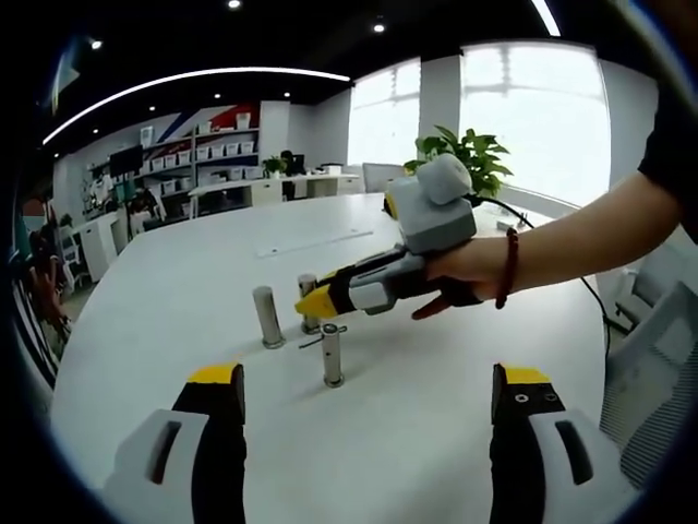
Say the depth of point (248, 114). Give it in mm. around 3953 mm
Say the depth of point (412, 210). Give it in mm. around 173 mm
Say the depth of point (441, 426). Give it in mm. around 143 mm
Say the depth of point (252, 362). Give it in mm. around 195 mm
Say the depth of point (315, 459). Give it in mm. around 117 mm
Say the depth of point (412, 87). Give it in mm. around 2701 mm
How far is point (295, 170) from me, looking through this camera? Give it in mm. around 3543 mm
